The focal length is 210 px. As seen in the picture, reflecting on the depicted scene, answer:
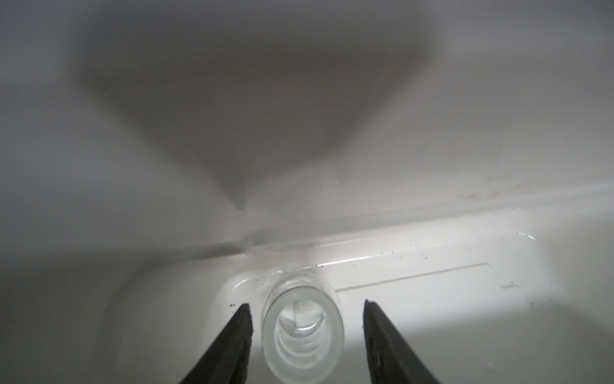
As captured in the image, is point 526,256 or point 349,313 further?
point 526,256

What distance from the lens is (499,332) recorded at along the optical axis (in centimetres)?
17.4

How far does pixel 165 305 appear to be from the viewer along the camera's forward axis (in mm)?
159

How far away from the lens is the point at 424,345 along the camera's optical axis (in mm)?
167

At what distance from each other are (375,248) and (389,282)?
2.7 centimetres

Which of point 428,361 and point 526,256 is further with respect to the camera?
point 526,256

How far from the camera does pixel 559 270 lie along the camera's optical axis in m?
0.190

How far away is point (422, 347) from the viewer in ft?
0.546

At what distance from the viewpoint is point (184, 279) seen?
165mm

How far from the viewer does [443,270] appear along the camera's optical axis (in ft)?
0.598

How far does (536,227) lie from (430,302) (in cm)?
12.6

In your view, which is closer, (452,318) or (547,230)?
(452,318)

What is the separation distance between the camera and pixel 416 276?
18.0 cm

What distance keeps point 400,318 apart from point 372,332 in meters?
0.110

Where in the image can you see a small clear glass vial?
(303, 332)

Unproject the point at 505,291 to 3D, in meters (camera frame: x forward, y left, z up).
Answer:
(0.182, -0.168, -0.079)

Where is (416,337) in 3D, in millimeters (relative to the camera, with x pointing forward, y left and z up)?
(168, -85, -106)

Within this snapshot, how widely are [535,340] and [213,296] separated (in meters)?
0.260
